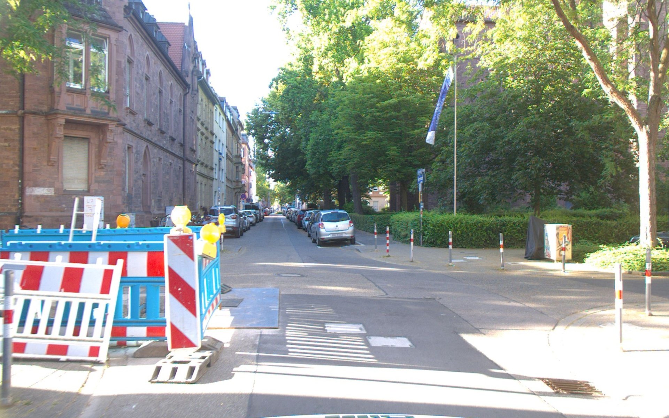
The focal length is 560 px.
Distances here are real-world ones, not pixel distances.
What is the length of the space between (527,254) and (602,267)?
8.62 feet

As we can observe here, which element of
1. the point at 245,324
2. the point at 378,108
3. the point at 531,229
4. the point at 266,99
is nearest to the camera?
the point at 245,324

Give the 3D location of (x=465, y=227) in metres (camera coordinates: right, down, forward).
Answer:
(4.72, 0.79, 21.10)

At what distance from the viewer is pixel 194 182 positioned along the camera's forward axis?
42.6m

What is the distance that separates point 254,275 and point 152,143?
760 inches

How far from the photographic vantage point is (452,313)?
27.5 ft

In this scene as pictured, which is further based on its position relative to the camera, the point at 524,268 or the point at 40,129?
the point at 40,129

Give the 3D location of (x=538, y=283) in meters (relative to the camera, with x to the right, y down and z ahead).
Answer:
(4.31, 1.62, 12.19)

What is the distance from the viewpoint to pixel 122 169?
23.0m

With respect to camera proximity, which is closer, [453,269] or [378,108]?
[453,269]

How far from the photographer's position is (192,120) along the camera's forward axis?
136 ft

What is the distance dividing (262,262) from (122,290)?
5.72 metres

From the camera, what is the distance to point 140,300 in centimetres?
946

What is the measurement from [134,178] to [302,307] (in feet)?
64.2

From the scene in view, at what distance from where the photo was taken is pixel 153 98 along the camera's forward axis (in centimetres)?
2942

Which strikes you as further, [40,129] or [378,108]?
[378,108]

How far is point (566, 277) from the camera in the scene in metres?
13.9

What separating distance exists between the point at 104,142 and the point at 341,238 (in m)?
10.4

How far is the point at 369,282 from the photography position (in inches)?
447

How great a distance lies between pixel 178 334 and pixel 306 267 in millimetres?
8613

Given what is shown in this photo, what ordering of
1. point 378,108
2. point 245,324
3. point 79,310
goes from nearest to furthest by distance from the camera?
point 245,324 < point 79,310 < point 378,108

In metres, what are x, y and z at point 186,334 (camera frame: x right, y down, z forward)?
(-1.42, 1.14, 5.22)

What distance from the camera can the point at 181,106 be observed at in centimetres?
3829
